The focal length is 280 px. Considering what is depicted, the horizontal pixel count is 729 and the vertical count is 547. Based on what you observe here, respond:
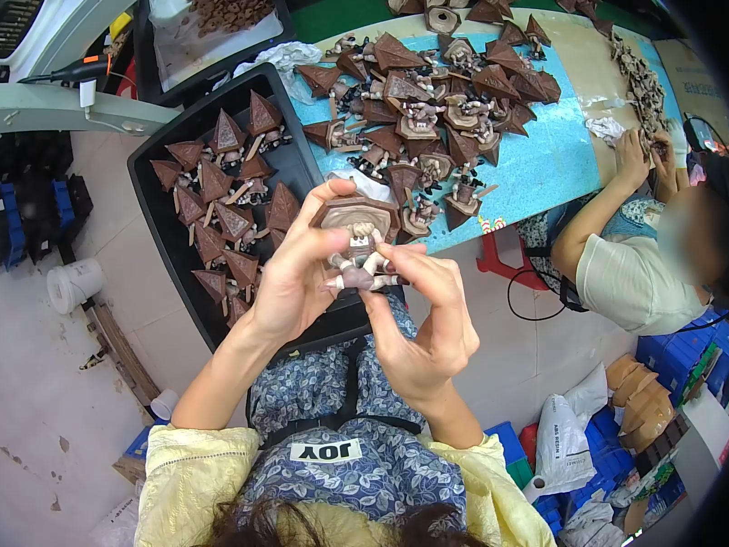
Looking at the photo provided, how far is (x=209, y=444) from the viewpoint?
0.724ft

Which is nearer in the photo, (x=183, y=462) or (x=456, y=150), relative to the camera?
(x=183, y=462)

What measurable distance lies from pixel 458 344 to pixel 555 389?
1.801m

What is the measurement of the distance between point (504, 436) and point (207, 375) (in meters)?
1.860

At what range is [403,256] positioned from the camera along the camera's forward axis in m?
0.170

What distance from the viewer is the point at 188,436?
8.65 inches

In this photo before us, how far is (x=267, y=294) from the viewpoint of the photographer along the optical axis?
0.570 feet

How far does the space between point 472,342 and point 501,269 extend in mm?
977

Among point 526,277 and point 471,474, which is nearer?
point 471,474

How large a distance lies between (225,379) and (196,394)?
51 mm

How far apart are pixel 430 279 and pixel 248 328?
0.443 feet

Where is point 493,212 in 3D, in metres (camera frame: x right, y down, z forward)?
(0.239, -0.112, 0.471)

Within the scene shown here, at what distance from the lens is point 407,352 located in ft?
0.622

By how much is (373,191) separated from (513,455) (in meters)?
1.714

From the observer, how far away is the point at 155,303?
1.174 metres

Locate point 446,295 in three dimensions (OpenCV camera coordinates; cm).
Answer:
(4.8, 1.3, 16.0)

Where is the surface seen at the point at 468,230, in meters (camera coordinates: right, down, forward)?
(0.189, -0.077, 0.483)

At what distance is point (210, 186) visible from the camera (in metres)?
0.390

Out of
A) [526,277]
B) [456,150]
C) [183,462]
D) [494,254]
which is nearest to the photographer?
[183,462]

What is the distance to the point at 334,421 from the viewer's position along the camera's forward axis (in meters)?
0.363

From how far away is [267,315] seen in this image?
18.0cm

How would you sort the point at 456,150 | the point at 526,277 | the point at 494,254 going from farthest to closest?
the point at 494,254, the point at 526,277, the point at 456,150
